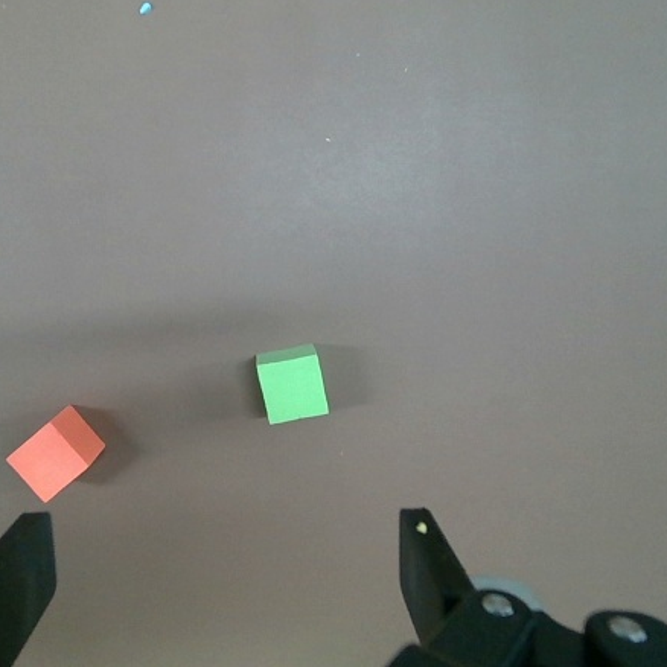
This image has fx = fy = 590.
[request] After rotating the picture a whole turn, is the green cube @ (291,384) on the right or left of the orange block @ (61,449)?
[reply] right
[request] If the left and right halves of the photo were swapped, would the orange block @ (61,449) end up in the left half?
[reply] no
